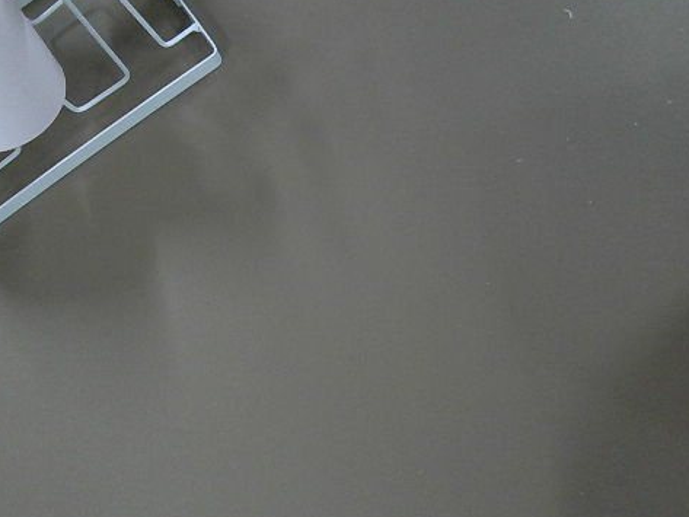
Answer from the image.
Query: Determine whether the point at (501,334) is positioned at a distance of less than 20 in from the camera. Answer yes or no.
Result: yes
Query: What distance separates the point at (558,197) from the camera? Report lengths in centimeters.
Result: It's about 41.8 cm away.
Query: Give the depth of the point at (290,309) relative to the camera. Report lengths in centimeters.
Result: Roughly 41.5 cm from the viewpoint.
